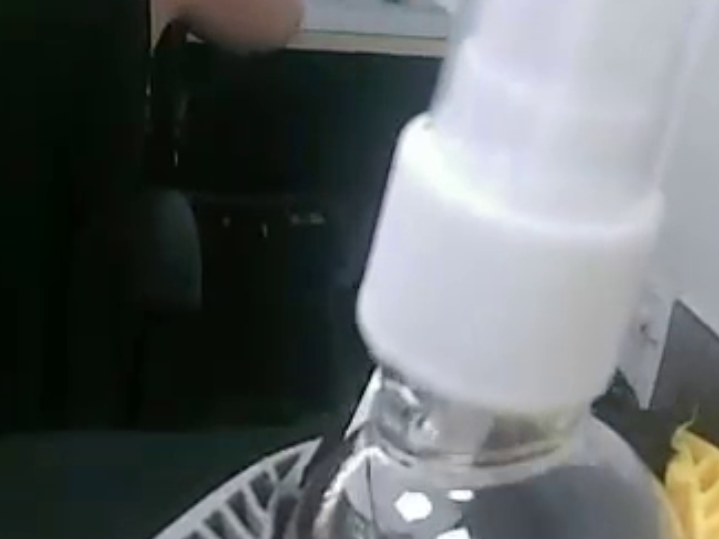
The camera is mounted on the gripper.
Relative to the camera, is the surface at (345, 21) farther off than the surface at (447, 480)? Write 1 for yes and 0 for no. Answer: 1
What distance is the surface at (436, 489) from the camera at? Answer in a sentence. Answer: The surface at (436, 489) appears at a camera distance of 9.4 centimeters.
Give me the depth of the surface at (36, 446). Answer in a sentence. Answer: The camera is separated from the surface at (36, 446) by 43.1 centimeters.
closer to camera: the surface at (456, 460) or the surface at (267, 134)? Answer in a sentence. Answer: In the depth comparison of the surface at (456, 460) and the surface at (267, 134), the closer one is the surface at (456, 460).
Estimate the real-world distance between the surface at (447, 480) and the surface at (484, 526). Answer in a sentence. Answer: The straight-line distance between the surface at (447, 480) and the surface at (484, 526) is 0.6 centimeters.
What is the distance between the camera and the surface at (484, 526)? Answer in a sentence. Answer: The camera is separated from the surface at (484, 526) by 9.3 centimeters.
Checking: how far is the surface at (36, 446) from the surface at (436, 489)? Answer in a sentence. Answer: The surface at (36, 446) and the surface at (436, 489) sit about 36.8 centimeters from each other.
